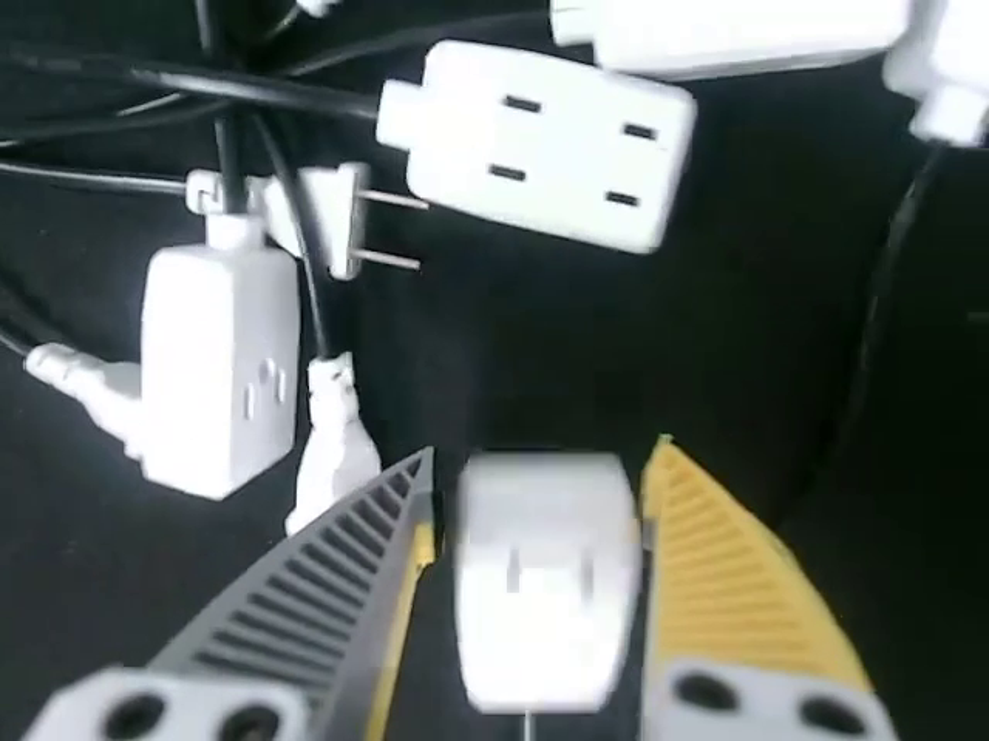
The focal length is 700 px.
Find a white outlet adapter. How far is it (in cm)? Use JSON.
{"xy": [527, 139], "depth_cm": 12.5}
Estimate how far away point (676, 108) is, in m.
0.124
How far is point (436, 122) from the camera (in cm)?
12.7
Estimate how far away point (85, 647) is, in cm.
18.8
